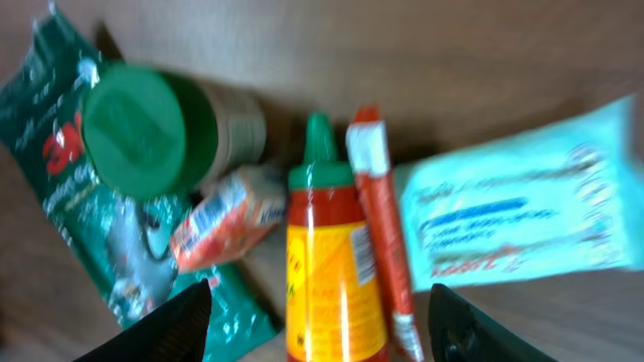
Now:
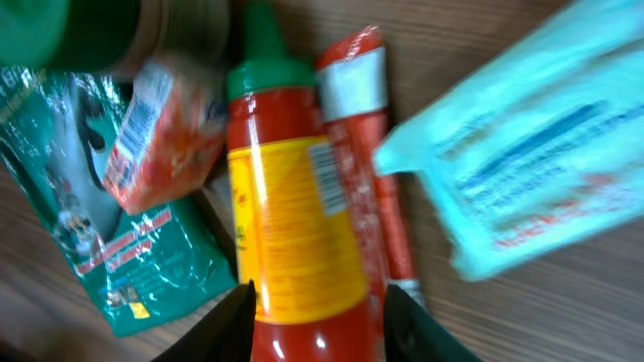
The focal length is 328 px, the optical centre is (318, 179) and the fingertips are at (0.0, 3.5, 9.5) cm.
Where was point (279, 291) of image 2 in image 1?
[319, 340]
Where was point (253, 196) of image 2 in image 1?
[306, 266]
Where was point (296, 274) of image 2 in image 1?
[333, 328]
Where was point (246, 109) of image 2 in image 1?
[305, 200]
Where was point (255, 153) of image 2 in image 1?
[310, 234]
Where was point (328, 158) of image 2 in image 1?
[363, 238]
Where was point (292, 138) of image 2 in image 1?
[340, 224]
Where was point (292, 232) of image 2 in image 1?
[334, 296]
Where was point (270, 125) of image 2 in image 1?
[324, 213]
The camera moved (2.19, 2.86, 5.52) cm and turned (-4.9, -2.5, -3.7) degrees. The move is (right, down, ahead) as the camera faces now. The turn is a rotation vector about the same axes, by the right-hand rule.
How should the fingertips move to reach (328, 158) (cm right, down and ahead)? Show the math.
In image 1: (363, 238)
Lens distortion: small
With the camera's turn undone = (363, 238) rotated by (4.9, 2.5, 3.7) degrees = (374, 213)
Parallax in y = 213 - 158 = 55 px
Pixels from centre = 213 - 179 = 34 px
Depth = (focal length · move down - pixels from centre · move ahead) / parallax = (328 · 2.86 - 34 · 5.52) / 55 = (938.08 - 187.68) / 55 = 750.4 / 55 = 13.6 cm
Right of the camera = (x - centre x) · depth / focal length = (328 - 318) · 13.6 / 328 = 0.4 cm
Down from the camera = (y - centre y) · depth / focal length = (158 - 179) · 13.6 / 328 = -0.9 cm
Offset = (right, down, depth) - fingertips = (0.4, -0.9, 13.6) - (0.0, 3.5, 9.5) = (0.4, -4.4, 4.1) cm
Between the fingers? no
